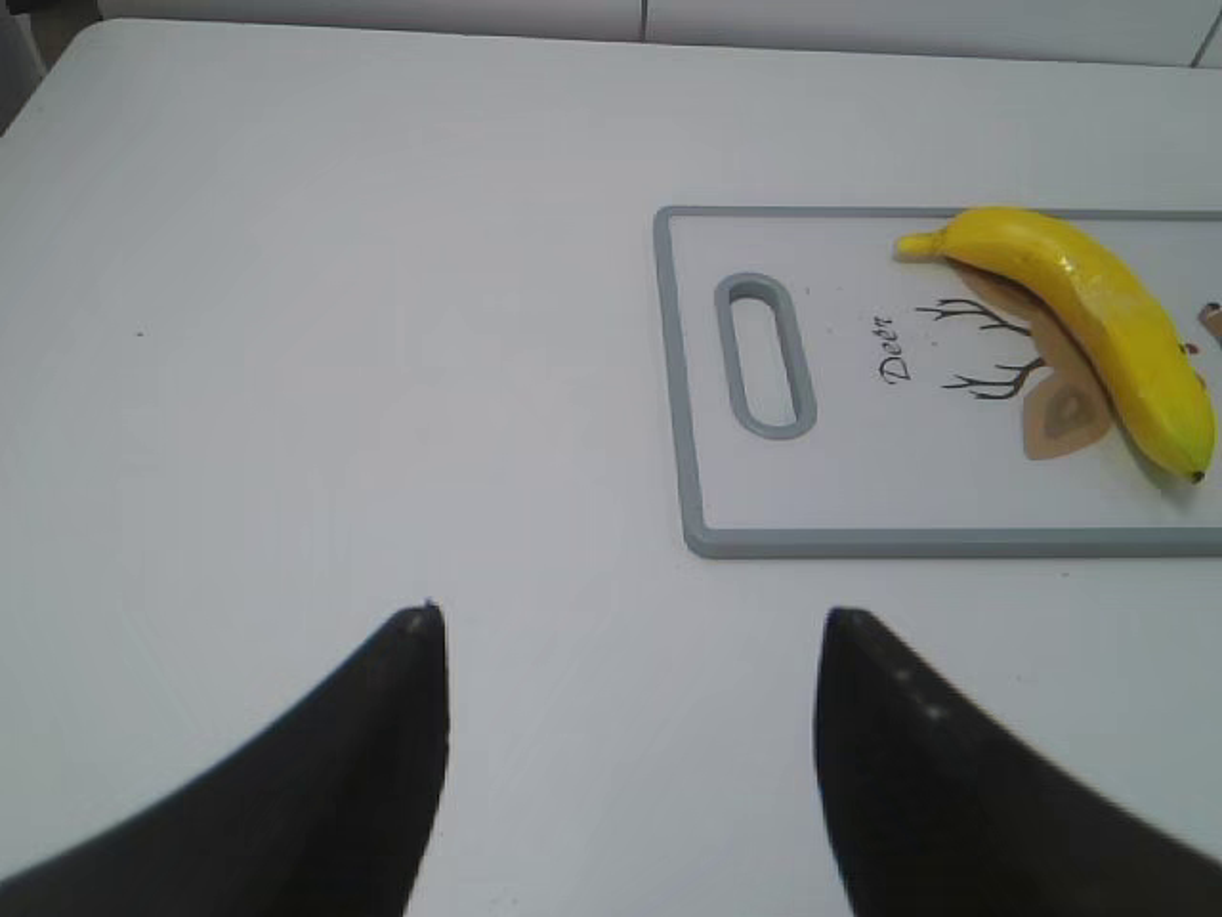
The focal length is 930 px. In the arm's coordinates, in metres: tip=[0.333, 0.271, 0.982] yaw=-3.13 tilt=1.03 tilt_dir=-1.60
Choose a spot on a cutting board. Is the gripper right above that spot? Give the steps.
Cutting board: at (764, 535)
Where the gripper would land: below the picture
Error right in the picture ~ 0.075 m
Error up in the picture ~ 0.161 m
Picture right, in the arm's axes = (cos(yaw), sin(yaw)) = (cos(-3.13), sin(-3.13)) = (-1.000, -0.012)
Picture up, in the arm's axes = (-sin(yaw), cos(yaw)) = (0.012, -1.000)
Move = error right * picture right + error up * picture up = 0.075 * (-1.000, -0.012) + 0.161 * (0.012, -1.000) = (-0.073, -0.162) m
Target = tip + move = (0.333, 0.271) + (-0.073, -0.162) = (0.260, 0.109) m
Length of the move = sqrt((-0.073)**2 + (-0.162)**2) = 0.178 m
Lined up (within 0.02 m)? 0.178 >= 0.02, so no
